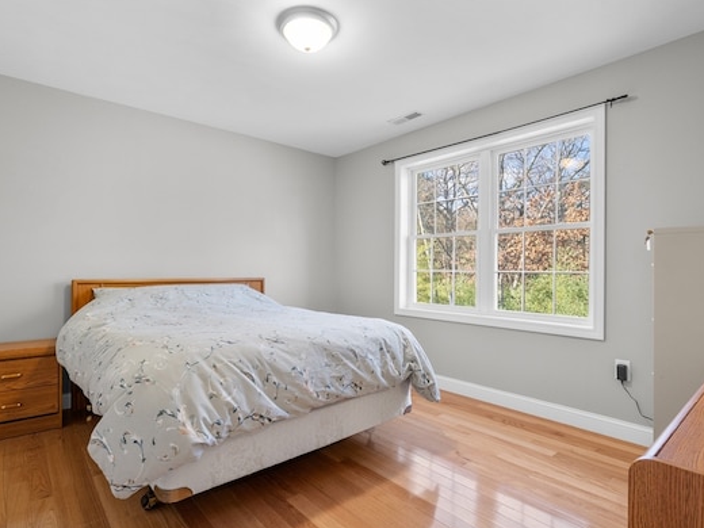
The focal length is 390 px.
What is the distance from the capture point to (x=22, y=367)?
95.8 inches

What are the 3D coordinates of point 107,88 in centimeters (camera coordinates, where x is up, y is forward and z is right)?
(133, 291, -185)

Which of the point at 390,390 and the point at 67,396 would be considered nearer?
the point at 390,390

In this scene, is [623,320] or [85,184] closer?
[623,320]

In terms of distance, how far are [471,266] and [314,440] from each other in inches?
83.4

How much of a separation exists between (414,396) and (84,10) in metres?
3.43

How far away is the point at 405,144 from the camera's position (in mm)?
3895

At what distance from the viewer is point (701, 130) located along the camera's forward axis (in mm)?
2277

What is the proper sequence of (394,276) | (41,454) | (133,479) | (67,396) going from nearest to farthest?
1. (133,479)
2. (41,454)
3. (67,396)
4. (394,276)

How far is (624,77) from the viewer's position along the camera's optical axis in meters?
2.56

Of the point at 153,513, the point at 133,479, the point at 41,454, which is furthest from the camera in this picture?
the point at 41,454

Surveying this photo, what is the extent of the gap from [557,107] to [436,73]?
0.91m

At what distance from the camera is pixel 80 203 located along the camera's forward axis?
2.99 m

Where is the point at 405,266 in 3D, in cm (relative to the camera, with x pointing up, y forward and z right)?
(-2, 397, 54)

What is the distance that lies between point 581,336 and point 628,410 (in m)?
0.51

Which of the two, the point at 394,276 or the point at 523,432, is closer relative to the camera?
the point at 523,432

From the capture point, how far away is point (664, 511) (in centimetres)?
63

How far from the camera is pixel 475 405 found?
3.10m

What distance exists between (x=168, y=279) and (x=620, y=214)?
11.3 ft

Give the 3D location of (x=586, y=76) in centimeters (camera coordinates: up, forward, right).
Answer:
(128, 271, 160)

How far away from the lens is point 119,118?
3.18m

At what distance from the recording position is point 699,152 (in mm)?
2285

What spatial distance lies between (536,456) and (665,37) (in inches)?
100.0
